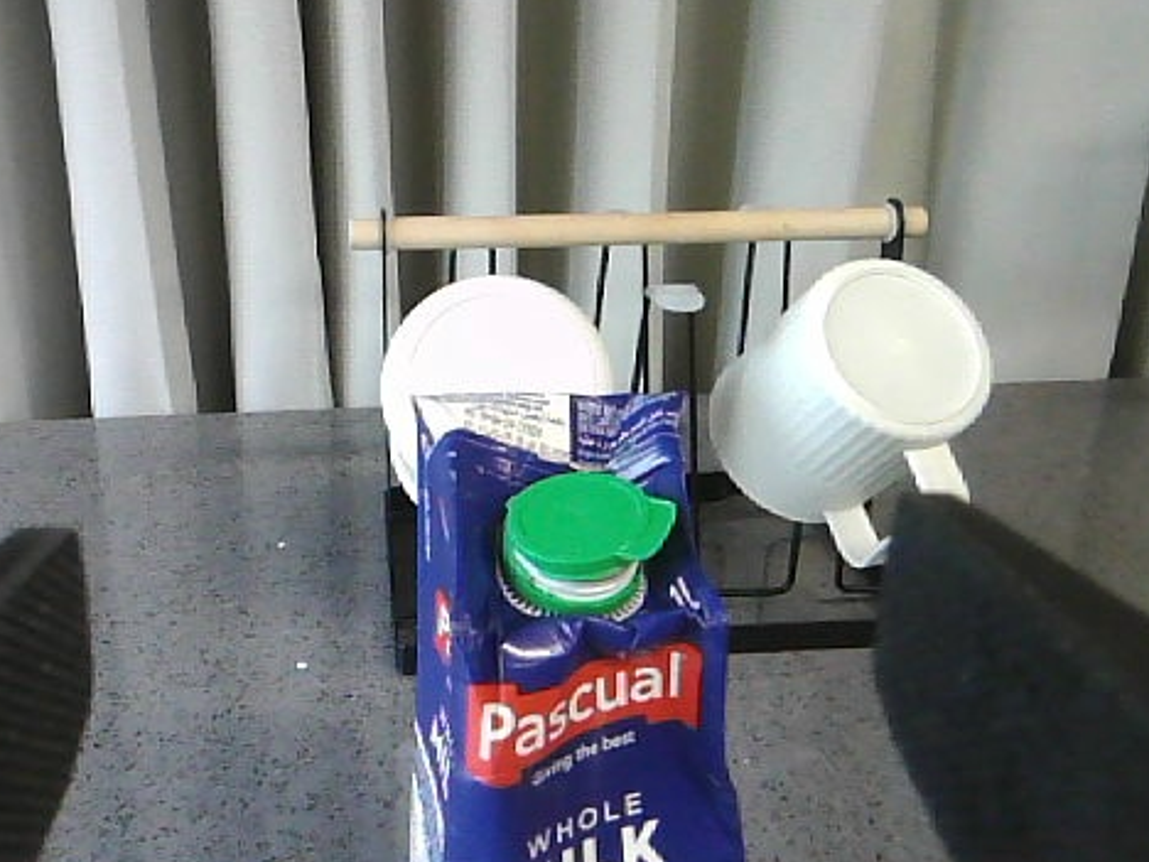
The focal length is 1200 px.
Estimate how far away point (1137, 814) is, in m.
0.071
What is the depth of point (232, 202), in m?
0.670
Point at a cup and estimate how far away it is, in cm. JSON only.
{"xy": [867, 376], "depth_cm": 43.9}
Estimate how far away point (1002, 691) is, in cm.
8.4
